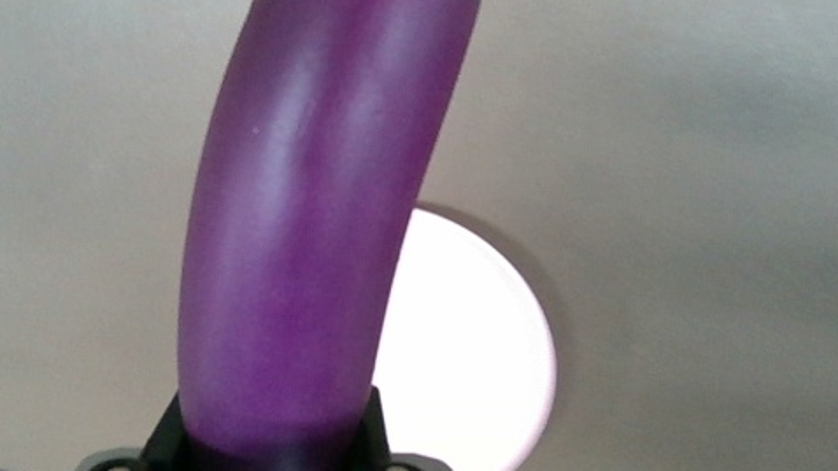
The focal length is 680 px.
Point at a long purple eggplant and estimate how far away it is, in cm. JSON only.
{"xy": [346, 58], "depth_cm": 9.6}
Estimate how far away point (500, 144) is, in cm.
37.9
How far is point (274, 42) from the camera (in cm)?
10.0
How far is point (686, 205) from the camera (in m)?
0.371
